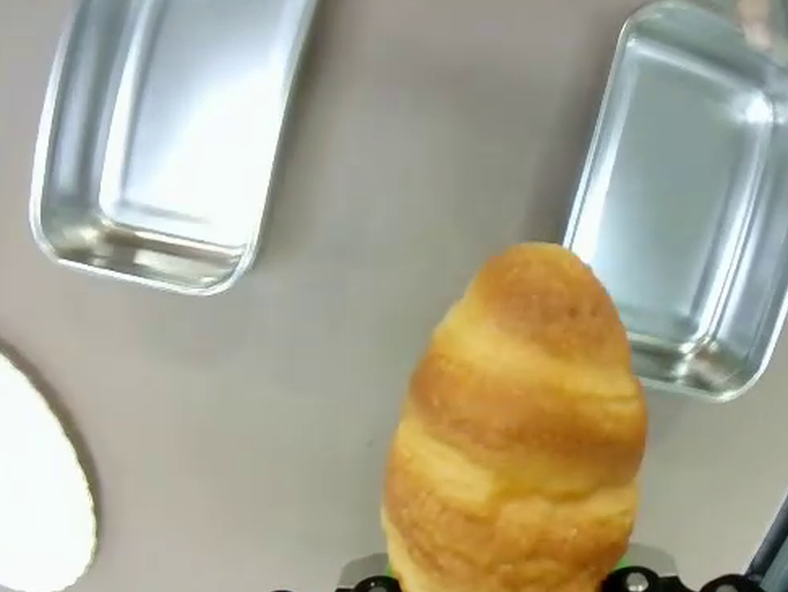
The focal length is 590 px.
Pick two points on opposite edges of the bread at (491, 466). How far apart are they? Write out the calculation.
Physical size ≈ 4.6 cm
Opposite edges: (389, 452), (635, 487)
Size in the image = √((635 - 389)² + (487 - 452)²) = 248 px
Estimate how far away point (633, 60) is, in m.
0.28
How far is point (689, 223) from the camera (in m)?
0.32
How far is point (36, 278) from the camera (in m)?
0.29
